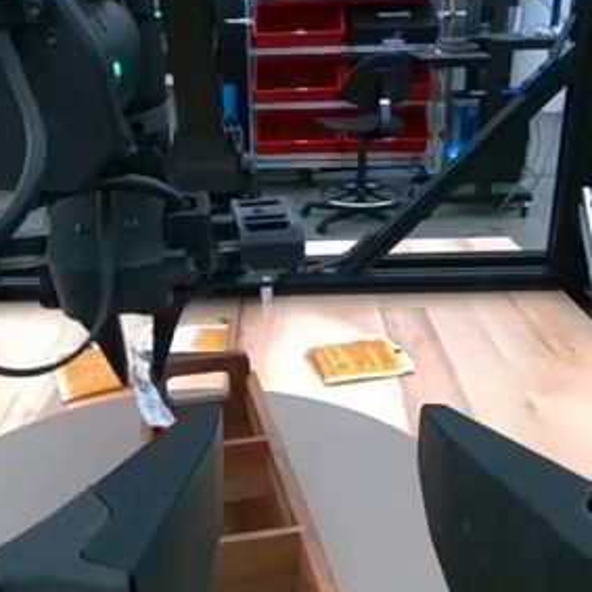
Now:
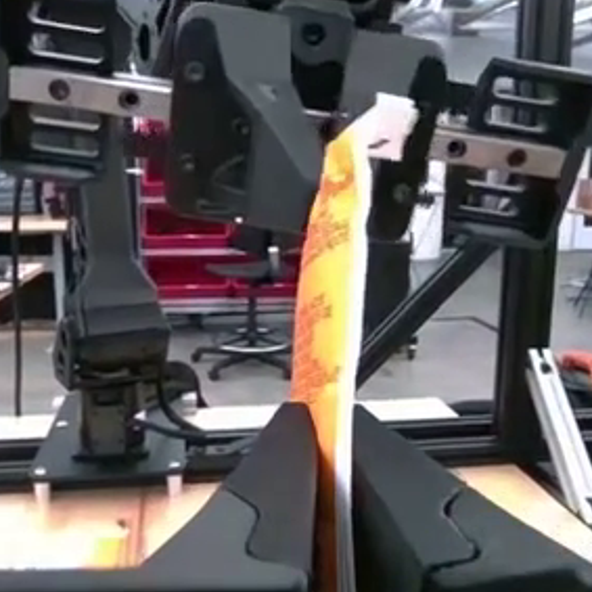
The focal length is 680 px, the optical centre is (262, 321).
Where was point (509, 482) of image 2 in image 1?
[552, 302]
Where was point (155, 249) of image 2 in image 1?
[266, 103]
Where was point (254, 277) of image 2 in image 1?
[364, 130]
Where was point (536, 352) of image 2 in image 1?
[589, 190]
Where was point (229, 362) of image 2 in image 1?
[337, 217]
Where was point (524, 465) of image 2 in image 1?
[570, 290]
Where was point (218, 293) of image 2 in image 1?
[329, 148]
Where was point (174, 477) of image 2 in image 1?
[266, 289]
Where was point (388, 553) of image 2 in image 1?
on the gripper
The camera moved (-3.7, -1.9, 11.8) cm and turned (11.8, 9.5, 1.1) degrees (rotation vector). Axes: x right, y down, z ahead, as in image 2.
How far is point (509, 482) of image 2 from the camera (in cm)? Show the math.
Same point in image 1: (552, 302)
Lens distortion: small
With the camera's turn undone = (552, 302) rotated by (-11.8, -9.5, -1.1) degrees = (430, 437)
Disparity in x = 430 - 509 = -79 px
Pixels from centre = 430 - 262 = 168 px
Depth = (focal length * move right - pixels from centre * move ahead) / disparity = (680 * (-3.7) - 168 * 11.8) / (-79) = (-2516 - 1982.4) / (-79) = -4498.4 / (-79) = 56.9 cm
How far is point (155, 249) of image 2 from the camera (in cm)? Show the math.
Same point in image 1: (266, 103)
Lens distortion: small
With the camera's turn undone = (266, 103) rotated by (-11.8, -9.5, -1.1) degrees = (151, 249)
Disparity in x = 151 - 155 = -4 px, too small to triangulate
Estimated depth: about 379.2 cm
